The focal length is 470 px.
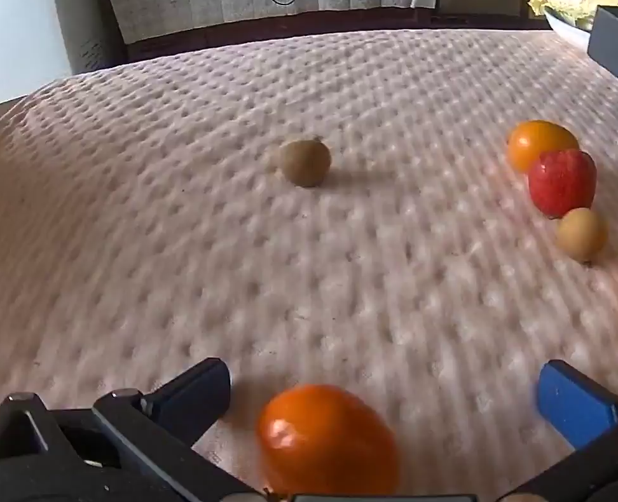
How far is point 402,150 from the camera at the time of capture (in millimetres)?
266

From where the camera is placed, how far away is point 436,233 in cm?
21.0

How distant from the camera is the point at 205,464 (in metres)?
0.074

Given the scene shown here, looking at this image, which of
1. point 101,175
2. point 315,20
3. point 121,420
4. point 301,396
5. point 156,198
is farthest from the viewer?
point 315,20

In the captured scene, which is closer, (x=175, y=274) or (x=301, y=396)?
(x=301, y=396)

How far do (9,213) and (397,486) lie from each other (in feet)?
0.908

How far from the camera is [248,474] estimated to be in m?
0.134

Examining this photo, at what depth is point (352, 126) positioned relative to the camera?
293 millimetres

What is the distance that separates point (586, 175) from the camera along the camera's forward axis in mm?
186

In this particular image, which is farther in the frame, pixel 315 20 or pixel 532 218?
pixel 315 20

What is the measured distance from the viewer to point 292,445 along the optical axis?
0.343ft

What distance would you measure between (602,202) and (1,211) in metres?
0.363

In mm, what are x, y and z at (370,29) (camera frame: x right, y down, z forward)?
(200, -803, 1581)

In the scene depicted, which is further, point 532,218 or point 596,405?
point 532,218

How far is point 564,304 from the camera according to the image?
0.548ft

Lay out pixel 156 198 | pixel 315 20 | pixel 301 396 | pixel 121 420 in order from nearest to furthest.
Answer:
pixel 121 420 → pixel 301 396 → pixel 156 198 → pixel 315 20

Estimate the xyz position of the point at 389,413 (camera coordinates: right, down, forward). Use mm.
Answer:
(25, 52, 145)

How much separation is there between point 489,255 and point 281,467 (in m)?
0.133

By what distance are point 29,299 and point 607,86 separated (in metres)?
0.437

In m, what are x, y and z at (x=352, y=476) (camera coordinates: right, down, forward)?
(0.009, 0.054, 0.103)

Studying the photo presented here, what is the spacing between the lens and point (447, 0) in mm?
1833

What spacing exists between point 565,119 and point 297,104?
0.619ft

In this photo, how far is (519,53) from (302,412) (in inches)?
15.76
